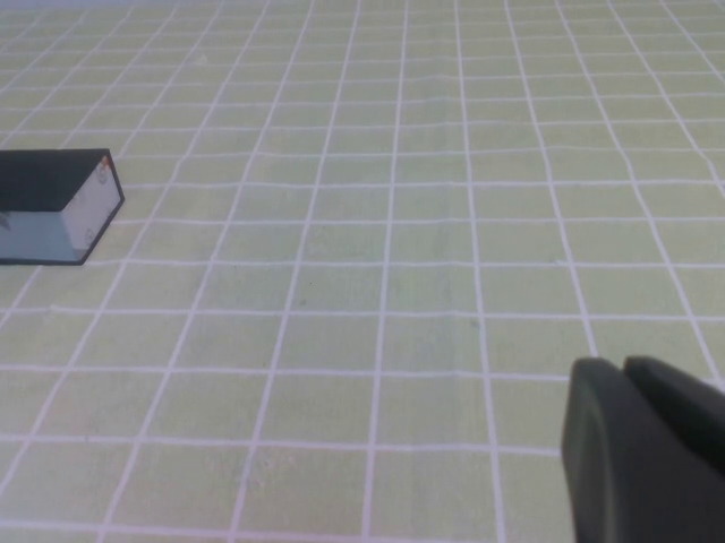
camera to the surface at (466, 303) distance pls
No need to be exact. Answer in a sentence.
From the lens, the surface at (466, 303) is about 14 inches away.
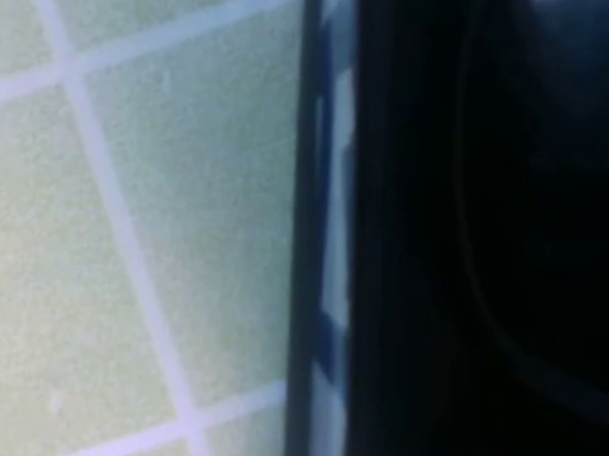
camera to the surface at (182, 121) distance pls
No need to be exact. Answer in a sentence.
From the lens, the surface at (182, 121) is about 5 inches away.
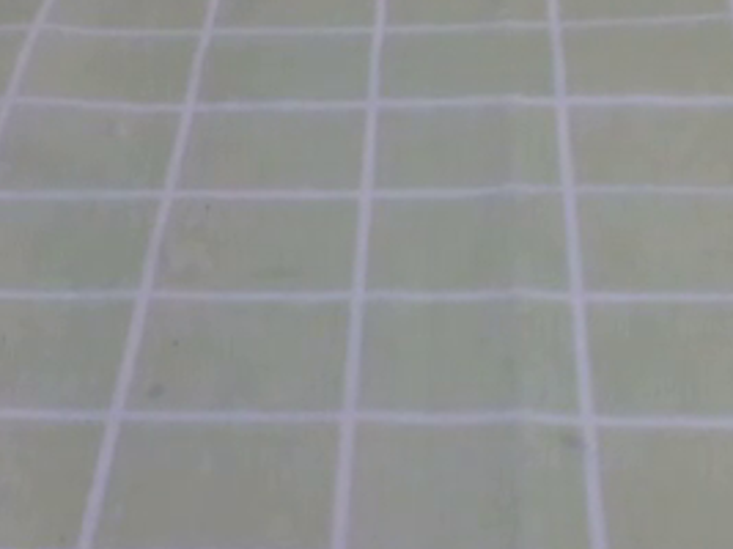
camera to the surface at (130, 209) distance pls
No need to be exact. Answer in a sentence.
From the lens, the surface at (130, 209) is about 16 inches away.
